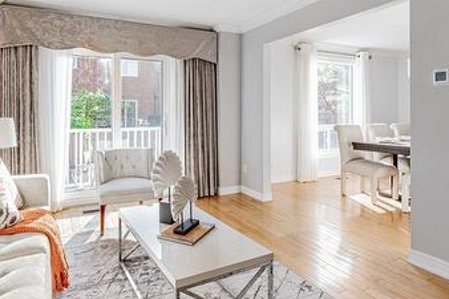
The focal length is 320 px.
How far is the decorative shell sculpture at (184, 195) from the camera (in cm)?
186.8
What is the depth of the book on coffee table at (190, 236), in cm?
186.1
